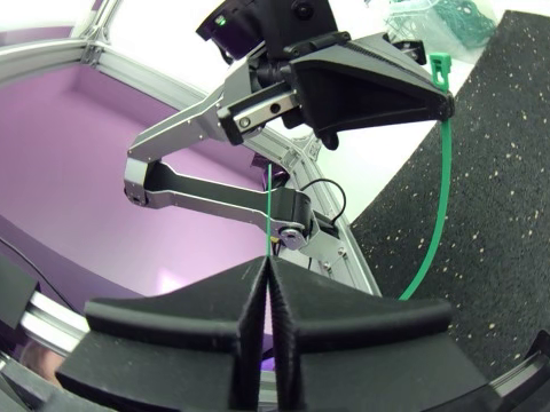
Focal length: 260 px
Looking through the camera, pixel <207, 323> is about 40 mm away.
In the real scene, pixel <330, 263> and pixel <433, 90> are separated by 398 mm, point to point.
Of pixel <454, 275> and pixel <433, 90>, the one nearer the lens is pixel <433, 90>.
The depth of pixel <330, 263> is 448 mm.
